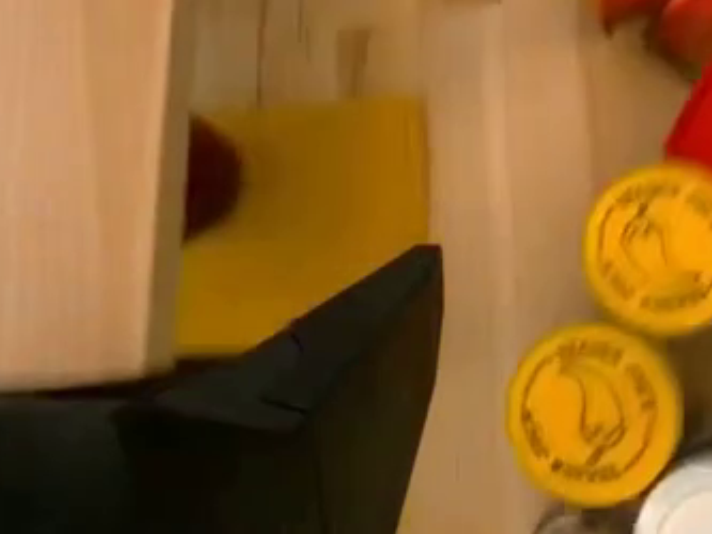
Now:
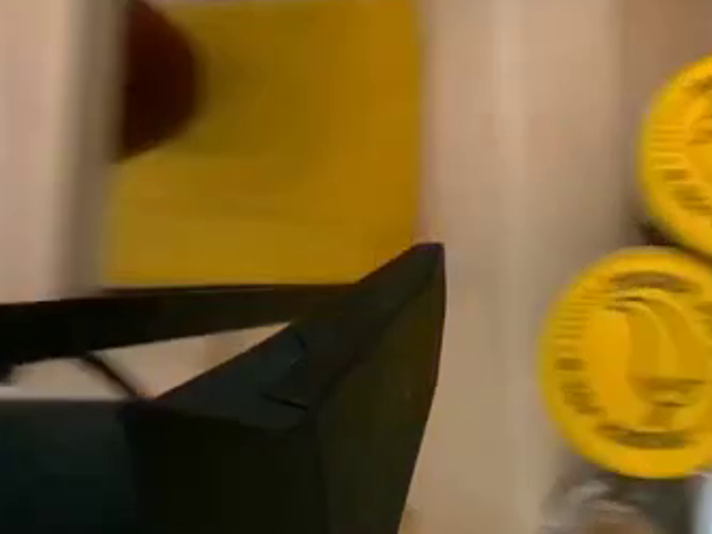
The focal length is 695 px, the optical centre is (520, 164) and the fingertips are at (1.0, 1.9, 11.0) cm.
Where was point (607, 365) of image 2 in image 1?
[558, 416]
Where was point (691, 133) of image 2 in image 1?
[623, 231]
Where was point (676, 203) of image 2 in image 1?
[611, 287]
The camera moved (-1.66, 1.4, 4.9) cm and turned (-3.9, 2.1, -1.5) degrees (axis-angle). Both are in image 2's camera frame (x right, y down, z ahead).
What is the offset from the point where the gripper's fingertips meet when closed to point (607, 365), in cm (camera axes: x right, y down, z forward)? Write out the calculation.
Same point in image 1: (558, 416)
Lens distortion: small
With the camera's turn undone = (558, 416) rotated by (3.9, -2.1, 1.5) degrees = (526, 364)
Parallax in x = 526 - 607 = -81 px
Pixels from centre = 526 - 520 = 6 px
Depth = (focal length * move right - pixels from centre * move ahead) / parallax = (695 * (-1.66) - 6 * 4.9) / (-81) = (-1153.7 - 29.4) / (-81) = -1183.1 / (-81) = 14.6 cm
Right of the camera = (x - centre x) * depth / focal length = (607 - 520) * 14.6 / 695 = 1.8 cm
Down from the camera = (y - centre y) * depth / focal length = (365 - 164) * 14.6 / 695 = 4.2 cm
From the fingertips = (right, down, depth) - fingertips = (1.8, 4.2, 14.6) - (1.0, 1.9, 11.0) = (0.8, 2.3, 3.6) cm
Between the fingers? no
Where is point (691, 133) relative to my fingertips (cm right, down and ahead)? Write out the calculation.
Same point in image 1: (623, 231)
Lens distortion: small
With the camera's turn undone = (623, 231) rotated by (3.9, -2.1, 1.5) degrees = (596, 186)
Parallax in x = 596 - 691 = -95 px
Pixels from centre = 596 - 520 = 76 px
Depth = (focal length * move right - pixels from centre * move ahead) / parallax = (695 * (-1.66) - 76 * 4.9) / (-95) = (-1153.7 - 372.4) / (-95) = -1526.1 / (-95) = 16.1 cm
Right of the camera = (x - centre x) * depth / focal length = (691 - 520) * 16.1 / 695 = 4.0 cm
Down from the camera = (y - centre y) * depth / focal length = (133 - 164) * 16.1 / 695 = -0.7 cm
From the fingertips = (right, down, depth) - fingertips = (4.0, -0.7, 16.1) - (1.0, 1.9, 11.0) = (3.0, -2.6, 5.1) cm
Between the fingers? no
